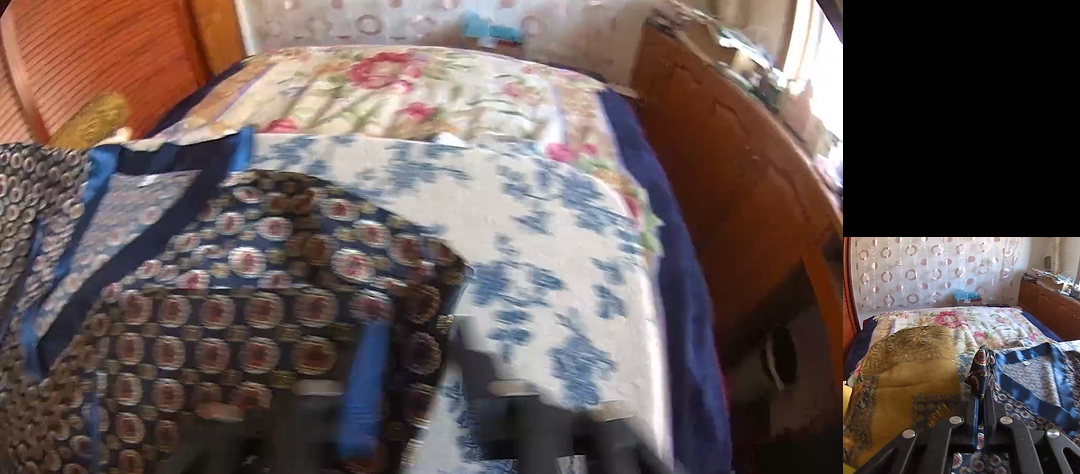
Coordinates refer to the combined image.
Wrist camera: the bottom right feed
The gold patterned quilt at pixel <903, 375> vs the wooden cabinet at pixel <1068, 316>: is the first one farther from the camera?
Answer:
No
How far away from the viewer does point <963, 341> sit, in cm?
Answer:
86.0 centimetres.
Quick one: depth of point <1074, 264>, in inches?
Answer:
Depth: 50.1 inches.
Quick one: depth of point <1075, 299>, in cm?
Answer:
Approximately 121.0 centimetres.
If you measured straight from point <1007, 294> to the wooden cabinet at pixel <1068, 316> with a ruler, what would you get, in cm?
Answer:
I get 99.9 centimetres.
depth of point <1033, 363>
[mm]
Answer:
Maybe 328 millimetres.
